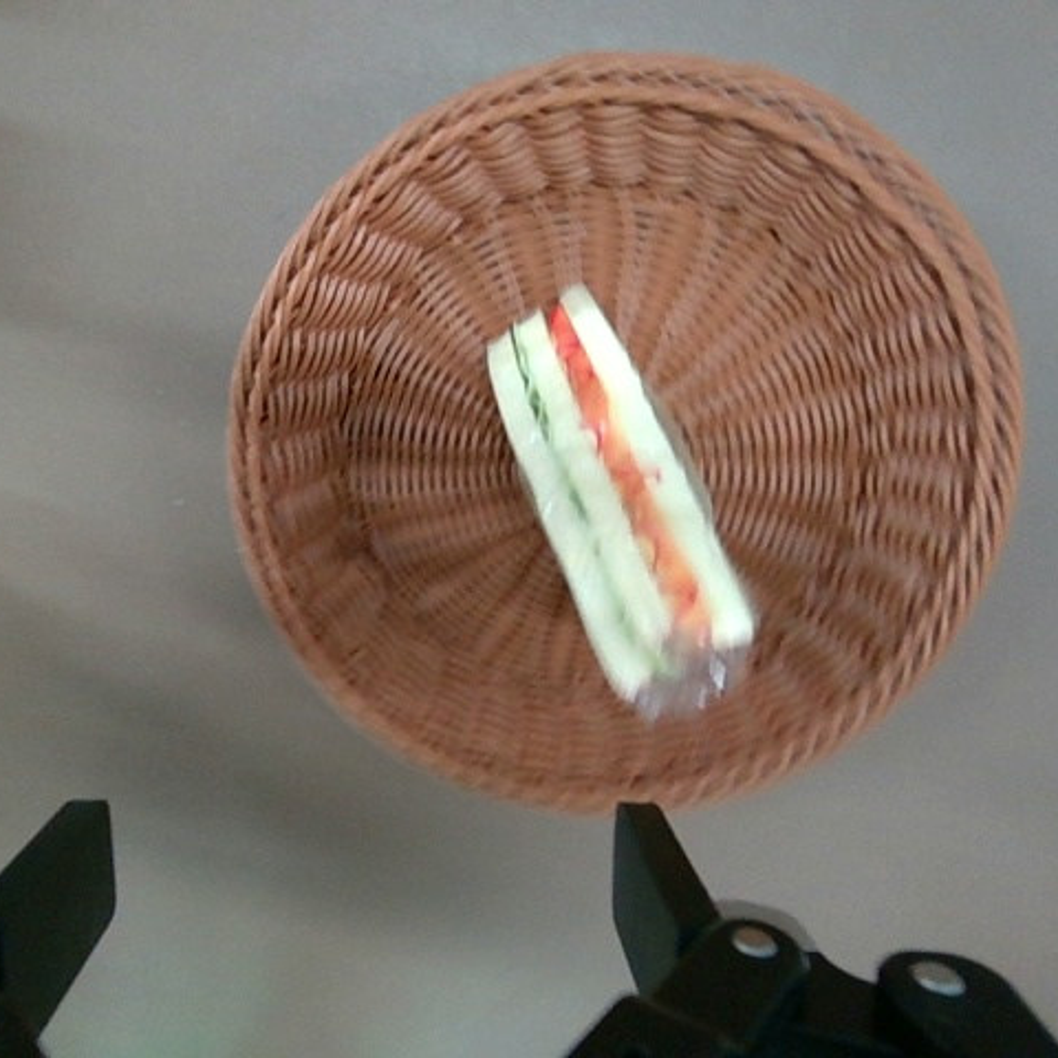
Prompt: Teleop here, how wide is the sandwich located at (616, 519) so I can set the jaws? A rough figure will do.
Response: 53 mm.

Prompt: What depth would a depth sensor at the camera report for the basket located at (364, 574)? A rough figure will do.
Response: 392 mm.

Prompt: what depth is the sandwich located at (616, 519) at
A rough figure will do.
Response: 278 mm.

